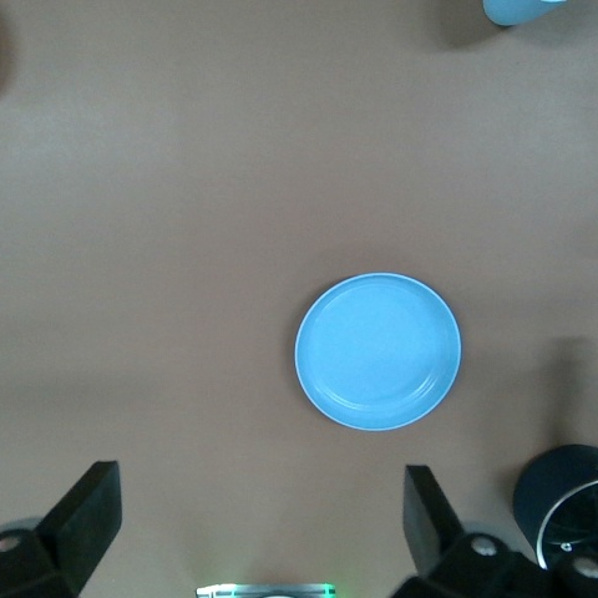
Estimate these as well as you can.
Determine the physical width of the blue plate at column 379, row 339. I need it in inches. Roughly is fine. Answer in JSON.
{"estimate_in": 8}
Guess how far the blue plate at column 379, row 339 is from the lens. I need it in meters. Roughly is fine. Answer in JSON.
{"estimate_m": 0.59}
